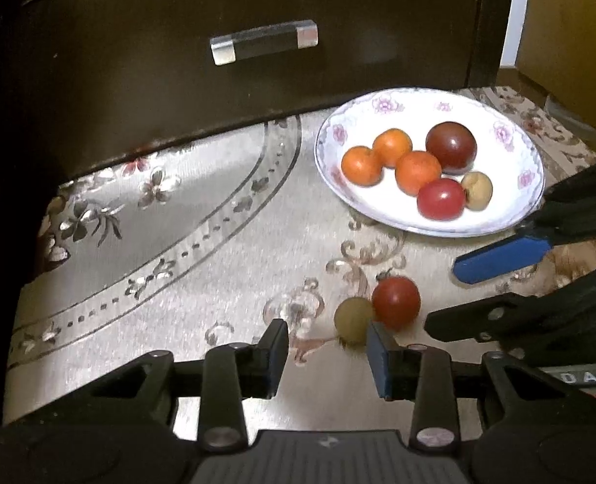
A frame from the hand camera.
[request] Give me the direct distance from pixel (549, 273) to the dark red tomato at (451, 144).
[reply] They're about 11.9 centimetres apart.
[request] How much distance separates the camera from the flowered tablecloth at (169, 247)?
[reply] It's about 26.0 centimetres away.
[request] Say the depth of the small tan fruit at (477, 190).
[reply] About 22.8 centimetres.
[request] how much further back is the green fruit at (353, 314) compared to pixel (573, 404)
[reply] My estimate is 13.6 centimetres.
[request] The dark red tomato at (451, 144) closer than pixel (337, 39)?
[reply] yes
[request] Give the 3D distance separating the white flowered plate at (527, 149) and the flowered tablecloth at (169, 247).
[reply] Roughly 29.2 centimetres in a straight line.
